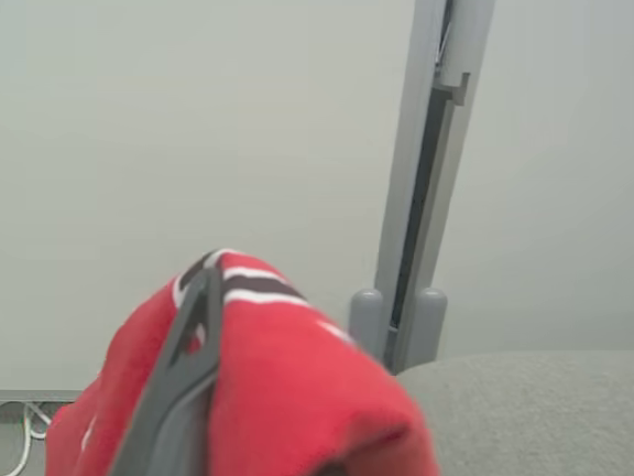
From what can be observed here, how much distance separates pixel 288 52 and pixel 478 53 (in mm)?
194

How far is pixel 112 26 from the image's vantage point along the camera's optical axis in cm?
51.3

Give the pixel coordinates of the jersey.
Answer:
(305, 382)

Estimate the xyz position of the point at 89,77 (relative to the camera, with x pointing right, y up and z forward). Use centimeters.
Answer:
(-23.2, 16.5, 52.8)

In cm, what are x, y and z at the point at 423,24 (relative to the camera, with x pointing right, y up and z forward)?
(10.4, 21.2, 56.4)

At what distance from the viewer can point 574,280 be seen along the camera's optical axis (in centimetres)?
72.3

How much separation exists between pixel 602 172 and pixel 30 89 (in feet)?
2.09

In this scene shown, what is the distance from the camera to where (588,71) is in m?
0.61

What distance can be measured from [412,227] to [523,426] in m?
0.36

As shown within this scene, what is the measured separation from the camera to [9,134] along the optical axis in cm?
53.7

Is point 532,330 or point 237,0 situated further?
point 532,330

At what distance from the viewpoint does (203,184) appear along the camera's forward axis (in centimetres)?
59.5

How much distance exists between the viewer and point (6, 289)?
0.61m

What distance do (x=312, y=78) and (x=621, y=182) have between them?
381 mm

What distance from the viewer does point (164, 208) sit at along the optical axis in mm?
600

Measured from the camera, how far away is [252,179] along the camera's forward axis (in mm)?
603

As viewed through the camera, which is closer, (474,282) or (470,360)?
(470,360)

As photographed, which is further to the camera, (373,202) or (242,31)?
(373,202)
